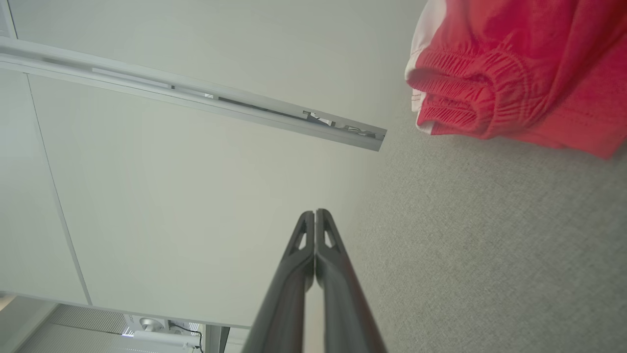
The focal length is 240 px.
Please verify whether the lens is less than 90 millimetres from the garment located at (519, 74).
No.
Measure the straight-line distance from the garment located at (519, 74) to pixel (68, 204). Answer in mm. Roughly is fine.
About 1156 millimetres.
From this vantage point, how far off is pixel (51, 240) in mm? Roughly is fine.
About 819 millimetres.
